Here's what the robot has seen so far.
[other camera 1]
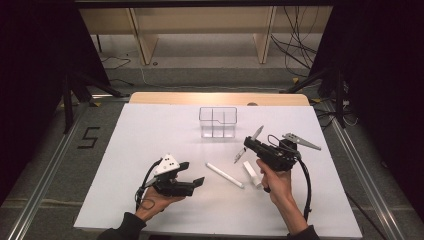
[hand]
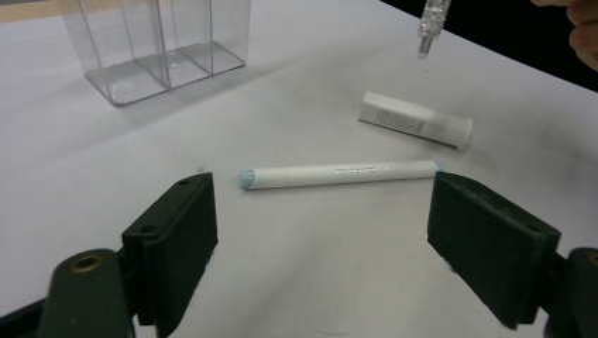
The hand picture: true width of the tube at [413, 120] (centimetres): 2.3
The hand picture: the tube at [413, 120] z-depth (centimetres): 24.9
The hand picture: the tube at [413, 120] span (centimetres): 8.8
